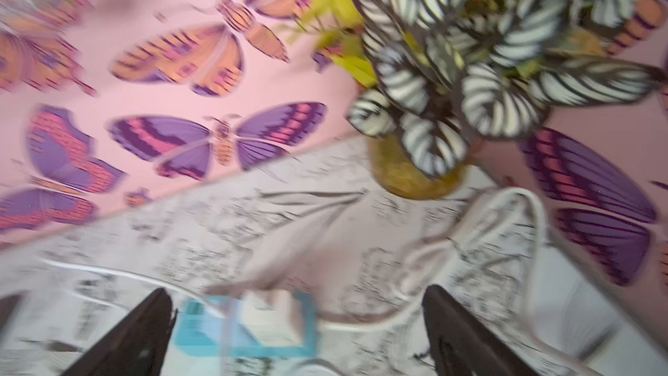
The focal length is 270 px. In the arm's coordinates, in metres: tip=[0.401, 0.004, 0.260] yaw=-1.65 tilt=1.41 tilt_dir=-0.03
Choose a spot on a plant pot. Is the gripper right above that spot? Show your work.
Plant pot: pixel (395, 174)
Spot straight below the gripper: below the image
Error right in the image ≈ 0.085 m
Error up in the image ≈ 0.241 m
Image right, in the arm's axes = (cos(yaw), sin(yaw)) = (cos(-1.65), sin(-1.65)) = (-0.079, -0.997)
Image up, in the arm's axes = (-sin(yaw), cos(yaw)) = (0.997, -0.079)
Move = error right * image right + error up * image up = 0.085 * (-0.079, -0.997) + 0.241 * (0.997, -0.079) = (0.234, -0.104) m
Target = tip + move = (0.401, 0.004) + (0.234, -0.104) = (0.635, -0.100) m
Distance to move = sqrt(0.234^2 + (-0.104)^2) = 0.256 m
Lined up (within 0.02 m)? 0.256 >= 0.02, so no
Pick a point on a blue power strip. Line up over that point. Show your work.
Blue power strip: pixel (199, 331)
Spot straight below the gripper: below the image
Error right in the image ≈ -0.170 m
Error up in the image ≈ 0.084 m
Image right, in the arm's axes = (cos(yaw), sin(yaw)) = (cos(-1.65), sin(-1.65)) = (-0.079, -0.997)
Image up, in the arm's axes = (-sin(yaw), cos(yaw)) = (0.997, -0.079)
Move = error right * image right + error up * image up = -0.170 * (-0.079, -0.997) + 0.084 * (0.997, -0.079) = (0.097, 0.163) m
Target = tip + move = (0.401, 0.004) + (0.097, 0.163) = (0.498, 0.167) m
Distance to move = sqrt(0.097^2 + 0.163^2) = 0.190 m
Already lined up (within 0.02 m)? 0.190 >= 0.02, so no
